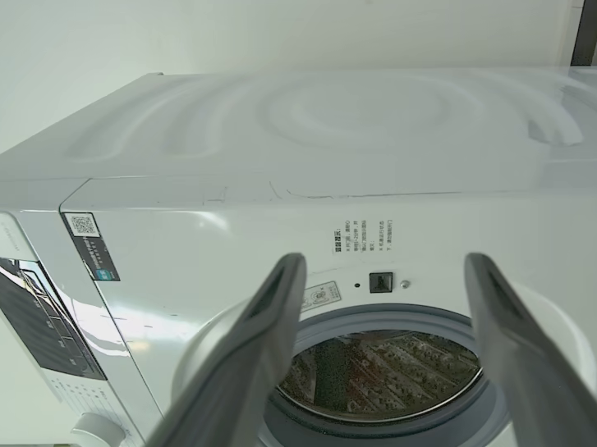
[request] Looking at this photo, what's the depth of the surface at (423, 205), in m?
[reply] ~0.302 m
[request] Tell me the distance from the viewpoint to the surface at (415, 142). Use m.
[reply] ~0.394 m
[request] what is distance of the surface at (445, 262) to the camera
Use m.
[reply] ~0.326 m
